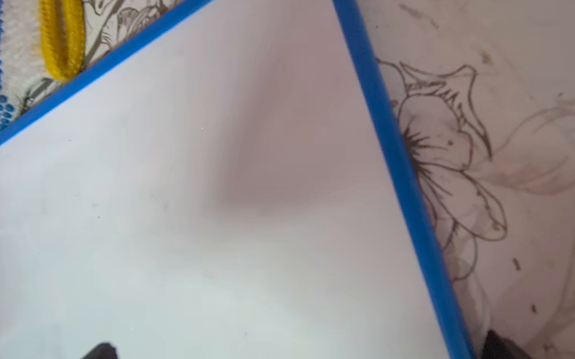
Operator: what is distance of the point at <550, 84> to the camera
A rough figure will do.
Robot: ~3 in
Operator: Which is at less depth: the point at <192, 315> or the point at <295, 135>?
Robot: the point at <295, 135>
Operator: Looking at this photo, what's the depth of the point at <289, 122>? A rough figure will do.
Robot: ~5 in
Operator: Estimate the distance from the camera to the point at <80, 223>. A rough figure will do.
Robot: ~7 in
Operator: From the camera, how far is the point at <375, 207>? A rough figure will do.
Robot: ~4 in
Operator: Give the depth of the point at <88, 26> relative to the camera. A rough figure will do.
Robot: ~6 in
Operator: What's the as-the-crow-flies distance from the point at <88, 26> to the point at <550, 84>? A rough figure will do.
Robot: ~7 in
